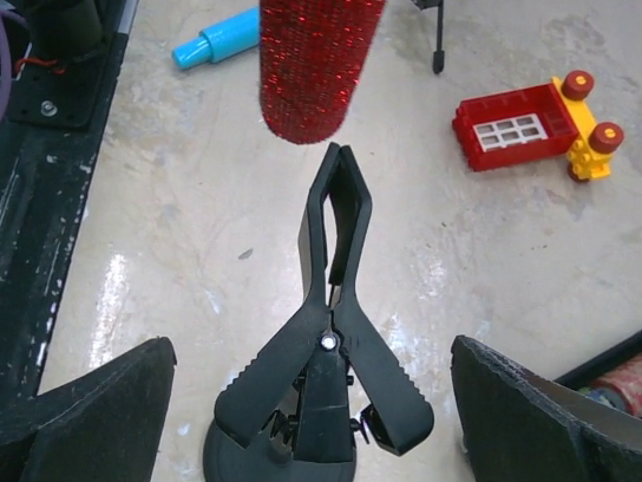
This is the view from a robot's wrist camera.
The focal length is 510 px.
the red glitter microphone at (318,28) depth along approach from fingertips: 0.083 m
